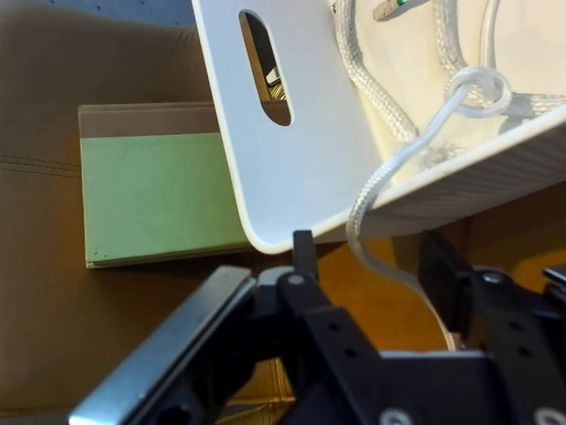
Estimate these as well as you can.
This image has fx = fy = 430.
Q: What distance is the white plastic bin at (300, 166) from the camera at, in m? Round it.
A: 0.29 m.
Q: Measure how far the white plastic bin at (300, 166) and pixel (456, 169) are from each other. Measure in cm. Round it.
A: 14 cm.
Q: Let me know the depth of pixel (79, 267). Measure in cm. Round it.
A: 34 cm.
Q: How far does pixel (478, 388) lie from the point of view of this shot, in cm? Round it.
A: 8 cm.
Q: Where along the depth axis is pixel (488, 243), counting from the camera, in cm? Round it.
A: 30 cm.
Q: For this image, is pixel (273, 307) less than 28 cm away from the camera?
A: Yes.
